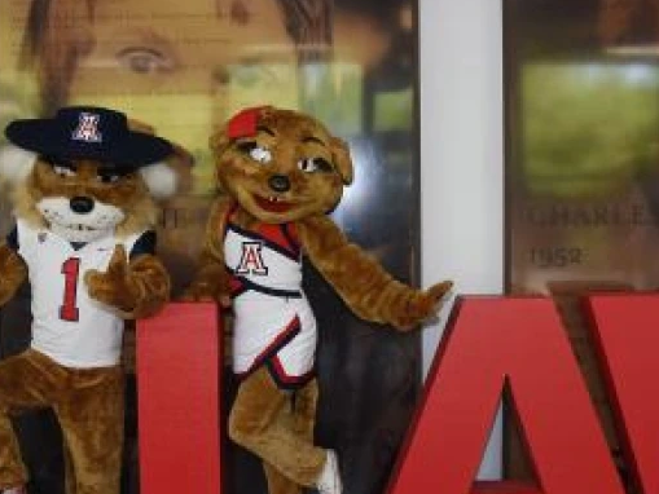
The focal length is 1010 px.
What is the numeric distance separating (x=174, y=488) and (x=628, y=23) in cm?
192

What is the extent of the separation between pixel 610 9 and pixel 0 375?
2.08m

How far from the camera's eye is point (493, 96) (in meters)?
3.16

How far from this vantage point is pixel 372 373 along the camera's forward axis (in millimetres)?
3086

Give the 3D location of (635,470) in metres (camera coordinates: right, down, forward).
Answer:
(0.82, 0.60, 2.68)

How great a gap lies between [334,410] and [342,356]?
0.56 ft

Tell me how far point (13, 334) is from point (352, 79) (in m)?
1.30

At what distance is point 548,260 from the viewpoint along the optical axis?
3.11 metres

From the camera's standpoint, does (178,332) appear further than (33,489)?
No

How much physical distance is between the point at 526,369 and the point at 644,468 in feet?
1.35

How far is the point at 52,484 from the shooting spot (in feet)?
10.3

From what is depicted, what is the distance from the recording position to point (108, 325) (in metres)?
2.82

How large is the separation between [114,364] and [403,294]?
0.84m

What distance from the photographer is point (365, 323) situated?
10.1 ft

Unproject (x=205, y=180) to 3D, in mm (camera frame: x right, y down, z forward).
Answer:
(-377, -201, 3098)

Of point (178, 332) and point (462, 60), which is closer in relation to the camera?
point (178, 332)

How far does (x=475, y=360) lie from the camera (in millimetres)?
2678

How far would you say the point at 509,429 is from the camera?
312 cm

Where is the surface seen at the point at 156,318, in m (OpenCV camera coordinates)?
(-0.45, 0.19, 2.66)

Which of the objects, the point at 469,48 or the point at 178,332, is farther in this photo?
the point at 469,48

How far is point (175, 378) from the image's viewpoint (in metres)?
2.65
